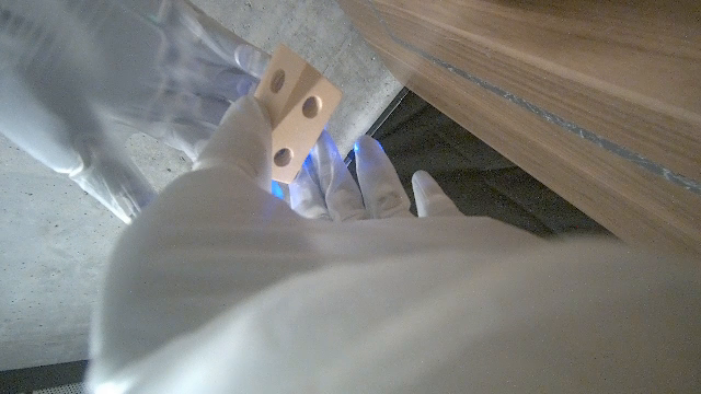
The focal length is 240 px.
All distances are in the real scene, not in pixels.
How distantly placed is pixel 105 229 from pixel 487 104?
959 mm

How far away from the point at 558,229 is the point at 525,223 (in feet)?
0.159

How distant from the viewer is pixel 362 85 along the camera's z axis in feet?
2.508

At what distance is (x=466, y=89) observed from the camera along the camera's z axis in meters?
0.384

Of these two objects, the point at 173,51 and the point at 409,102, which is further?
the point at 409,102

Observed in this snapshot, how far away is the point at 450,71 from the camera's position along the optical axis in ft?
1.243

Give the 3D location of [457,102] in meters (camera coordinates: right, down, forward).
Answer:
(0.217, -0.180, 0.470)

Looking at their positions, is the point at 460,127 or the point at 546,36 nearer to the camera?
the point at 546,36

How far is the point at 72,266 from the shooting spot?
0.707 m

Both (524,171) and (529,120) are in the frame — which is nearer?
(529,120)

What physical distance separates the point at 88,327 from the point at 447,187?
127.7 centimetres

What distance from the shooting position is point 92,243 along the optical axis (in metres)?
0.690

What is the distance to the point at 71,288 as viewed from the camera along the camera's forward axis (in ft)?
2.461

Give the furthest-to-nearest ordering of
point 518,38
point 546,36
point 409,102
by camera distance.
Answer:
point 409,102, point 518,38, point 546,36

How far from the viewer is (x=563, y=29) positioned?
164 millimetres

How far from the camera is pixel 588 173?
11.58 inches

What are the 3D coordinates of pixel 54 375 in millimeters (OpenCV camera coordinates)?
(-1059, 577, 889)

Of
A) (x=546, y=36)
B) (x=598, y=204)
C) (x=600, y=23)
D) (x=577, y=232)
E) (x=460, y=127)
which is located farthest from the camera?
(x=460, y=127)

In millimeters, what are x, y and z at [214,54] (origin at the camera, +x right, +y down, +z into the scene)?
(-85, -89, 157)

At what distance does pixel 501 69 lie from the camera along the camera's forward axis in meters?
0.263

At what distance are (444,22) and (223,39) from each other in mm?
244

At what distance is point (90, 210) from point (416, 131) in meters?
0.897

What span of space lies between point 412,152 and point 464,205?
211 millimetres
